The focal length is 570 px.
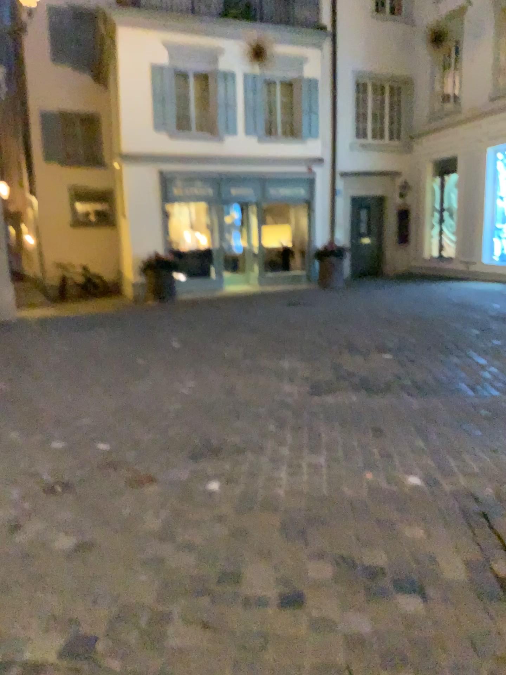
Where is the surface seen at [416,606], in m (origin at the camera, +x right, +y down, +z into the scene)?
(0.57, 0.95, 1.95)

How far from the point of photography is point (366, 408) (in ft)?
13.4

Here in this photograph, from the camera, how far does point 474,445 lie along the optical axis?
3320 millimetres

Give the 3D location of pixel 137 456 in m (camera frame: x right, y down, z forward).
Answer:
(-0.67, 0.73, 3.30)

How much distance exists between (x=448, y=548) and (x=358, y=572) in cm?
41

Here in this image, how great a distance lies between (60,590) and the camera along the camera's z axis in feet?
6.84

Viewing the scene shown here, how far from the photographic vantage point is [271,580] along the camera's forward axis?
6.91ft

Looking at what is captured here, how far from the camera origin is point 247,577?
2129 millimetres

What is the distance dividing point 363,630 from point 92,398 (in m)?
3.20

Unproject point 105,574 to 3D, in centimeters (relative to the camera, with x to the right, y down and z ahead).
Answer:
(-56, 94, 217)

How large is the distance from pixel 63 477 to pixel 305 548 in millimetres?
1429

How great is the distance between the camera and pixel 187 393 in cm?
464

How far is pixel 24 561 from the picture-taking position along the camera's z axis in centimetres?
227

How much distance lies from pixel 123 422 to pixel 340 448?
154 cm

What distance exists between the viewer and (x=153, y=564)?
223cm

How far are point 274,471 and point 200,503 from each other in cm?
49

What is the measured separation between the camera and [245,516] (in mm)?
2553
